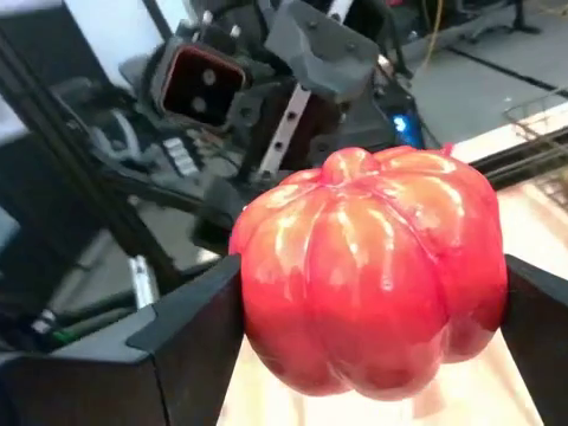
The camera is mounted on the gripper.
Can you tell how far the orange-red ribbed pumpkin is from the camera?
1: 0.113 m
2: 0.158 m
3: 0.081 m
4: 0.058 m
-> 3: 0.081 m
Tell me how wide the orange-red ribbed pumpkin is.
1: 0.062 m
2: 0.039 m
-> 1: 0.062 m
